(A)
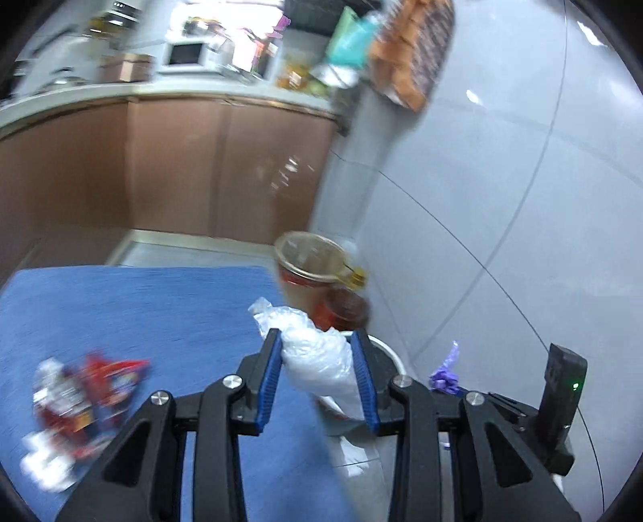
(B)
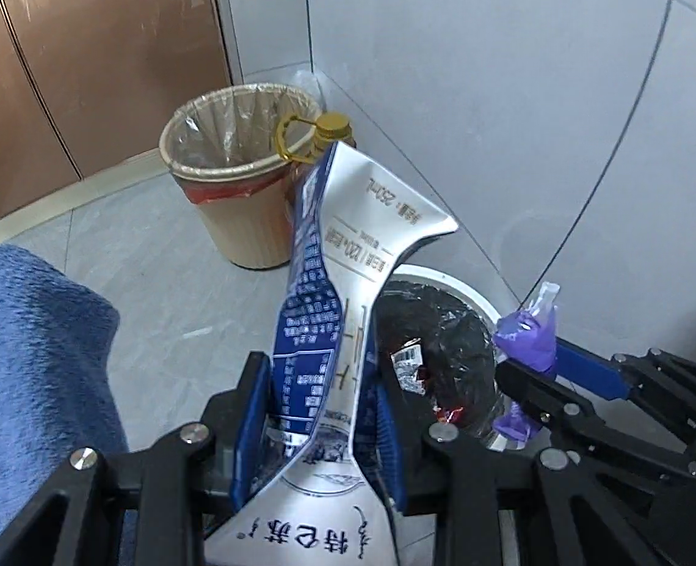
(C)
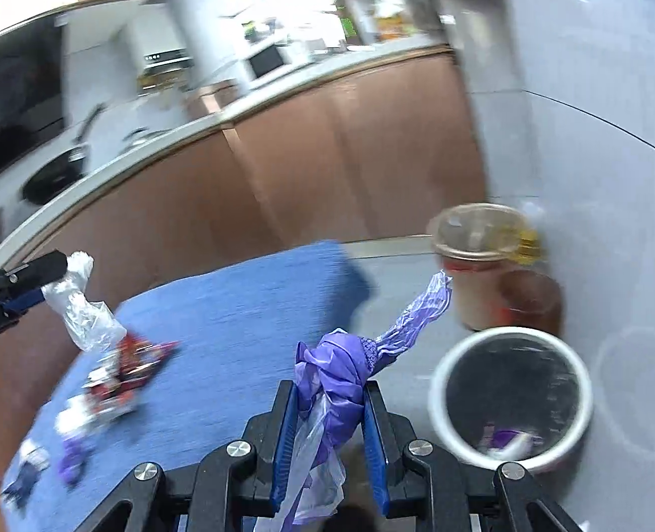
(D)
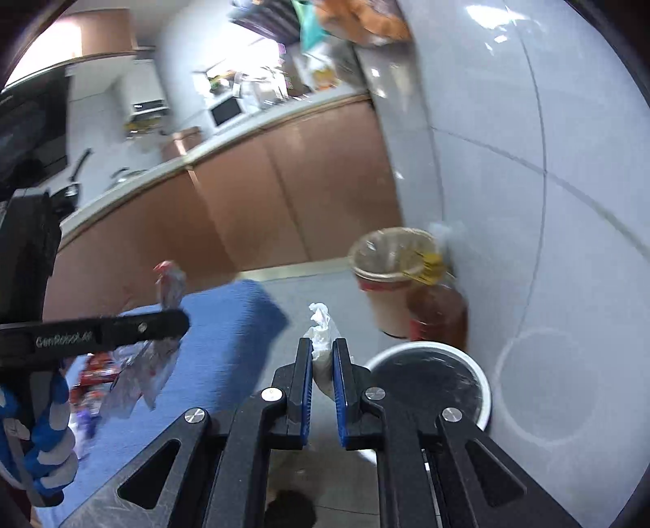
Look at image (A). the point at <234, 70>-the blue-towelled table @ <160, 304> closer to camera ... The blue-towelled table @ <160, 304>.
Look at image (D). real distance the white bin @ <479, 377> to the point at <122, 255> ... 1.091 meters.
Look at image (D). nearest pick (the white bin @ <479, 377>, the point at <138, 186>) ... The white bin @ <479, 377>.
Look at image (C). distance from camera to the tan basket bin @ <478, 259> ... 0.614 meters.
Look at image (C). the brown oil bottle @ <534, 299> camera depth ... 0.519 meters.
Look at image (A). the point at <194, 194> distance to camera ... 0.948 meters.
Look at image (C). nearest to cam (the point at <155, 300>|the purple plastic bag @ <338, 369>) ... The purple plastic bag @ <338, 369>.
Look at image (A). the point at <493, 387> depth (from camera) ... 0.324 meters.
